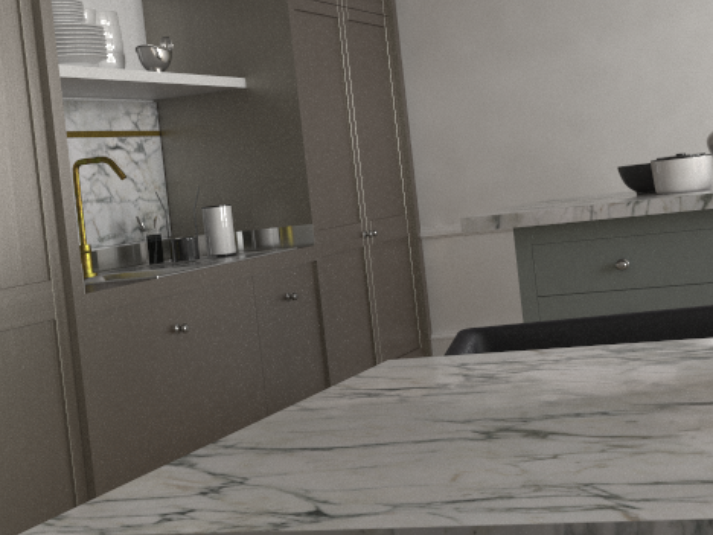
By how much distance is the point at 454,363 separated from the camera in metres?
1.82

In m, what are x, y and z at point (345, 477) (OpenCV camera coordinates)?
(-0.01, 0.18, 1.20)

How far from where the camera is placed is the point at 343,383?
1763 millimetres

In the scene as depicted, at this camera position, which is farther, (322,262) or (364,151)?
(364,151)

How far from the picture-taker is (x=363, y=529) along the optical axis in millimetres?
1017

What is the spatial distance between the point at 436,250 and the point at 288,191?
1.10 m

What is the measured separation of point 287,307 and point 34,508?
1.37 meters

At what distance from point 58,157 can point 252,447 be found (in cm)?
194

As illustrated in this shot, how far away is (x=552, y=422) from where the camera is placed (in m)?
1.32

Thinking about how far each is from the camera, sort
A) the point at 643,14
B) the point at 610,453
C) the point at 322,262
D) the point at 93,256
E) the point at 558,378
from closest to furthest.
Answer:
the point at 610,453 → the point at 558,378 → the point at 93,256 → the point at 322,262 → the point at 643,14

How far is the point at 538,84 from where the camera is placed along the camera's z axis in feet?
17.1

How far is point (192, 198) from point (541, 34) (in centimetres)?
154

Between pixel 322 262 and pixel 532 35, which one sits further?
pixel 532 35

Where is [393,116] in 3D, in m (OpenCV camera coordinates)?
(0.15, -0.60, 5.36)

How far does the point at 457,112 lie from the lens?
5.35m

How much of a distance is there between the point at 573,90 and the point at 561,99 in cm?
6

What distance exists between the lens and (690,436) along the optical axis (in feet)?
3.88

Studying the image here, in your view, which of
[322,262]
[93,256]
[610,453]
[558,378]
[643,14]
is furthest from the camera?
[643,14]

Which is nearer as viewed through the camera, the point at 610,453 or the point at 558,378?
the point at 610,453

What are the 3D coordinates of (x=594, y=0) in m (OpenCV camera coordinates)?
(0.92, -1.02, 5.09)

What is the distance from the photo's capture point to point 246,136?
4538 mm

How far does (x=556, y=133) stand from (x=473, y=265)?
2.07 feet

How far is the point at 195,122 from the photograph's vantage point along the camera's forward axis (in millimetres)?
4603
